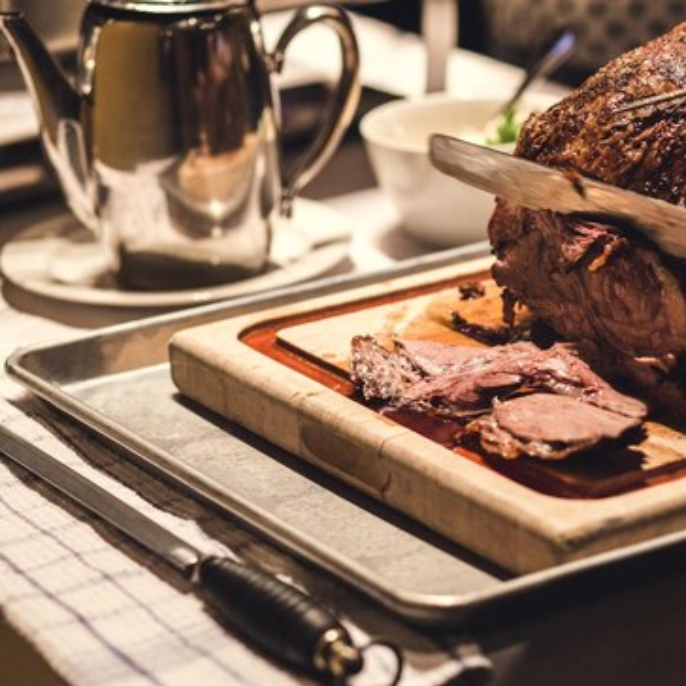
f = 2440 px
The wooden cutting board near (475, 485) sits 123 cm from the camera.
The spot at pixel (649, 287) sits 134 cm from the camera.
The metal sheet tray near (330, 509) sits 129 cm from the camera.
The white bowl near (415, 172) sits 172 cm from the camera.
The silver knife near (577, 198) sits 134 cm from the camera.
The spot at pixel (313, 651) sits 112 cm from the camera.
